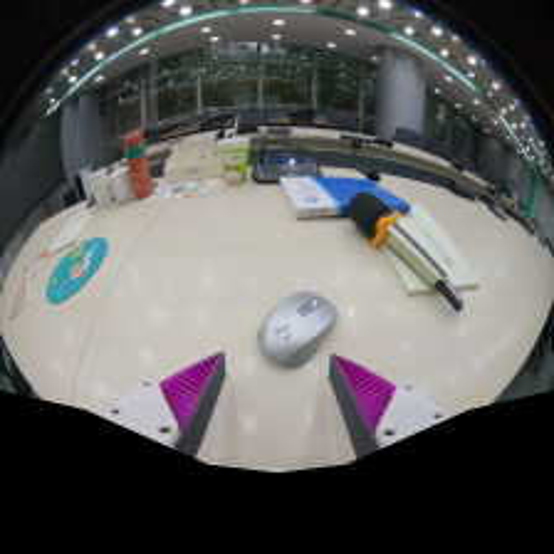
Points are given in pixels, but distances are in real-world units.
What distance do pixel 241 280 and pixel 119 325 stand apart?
19.0 cm

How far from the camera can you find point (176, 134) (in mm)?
2641

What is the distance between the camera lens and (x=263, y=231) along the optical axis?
39.1 centimetres

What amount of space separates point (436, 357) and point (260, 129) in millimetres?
1881

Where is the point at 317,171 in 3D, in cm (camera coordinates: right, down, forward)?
(12.1, -31.3, 58.9)

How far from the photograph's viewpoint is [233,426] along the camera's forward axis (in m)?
0.162

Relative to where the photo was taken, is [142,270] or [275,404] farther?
[142,270]

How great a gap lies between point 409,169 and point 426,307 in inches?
121.09

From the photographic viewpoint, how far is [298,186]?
49.5 centimetres

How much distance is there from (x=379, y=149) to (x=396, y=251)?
1.649m

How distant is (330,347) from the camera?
22.7cm

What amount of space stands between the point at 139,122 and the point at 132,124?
212 millimetres

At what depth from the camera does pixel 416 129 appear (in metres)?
2.514

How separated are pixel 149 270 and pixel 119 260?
0.095 metres

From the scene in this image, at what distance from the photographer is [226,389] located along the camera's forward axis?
7.49 inches

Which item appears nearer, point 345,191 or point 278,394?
point 278,394

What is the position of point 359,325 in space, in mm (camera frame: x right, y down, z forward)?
(101, 60, 247)

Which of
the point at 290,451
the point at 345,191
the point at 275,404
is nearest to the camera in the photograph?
the point at 290,451

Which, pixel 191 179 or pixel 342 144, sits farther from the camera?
pixel 342 144

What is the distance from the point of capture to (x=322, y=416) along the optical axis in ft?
0.559

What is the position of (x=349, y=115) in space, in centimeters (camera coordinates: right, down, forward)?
(97.5, -216.7, 216.9)

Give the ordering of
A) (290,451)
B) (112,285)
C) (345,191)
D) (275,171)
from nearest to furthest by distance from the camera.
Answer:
(290,451) < (112,285) < (345,191) < (275,171)

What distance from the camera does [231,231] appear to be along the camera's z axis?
39.2cm
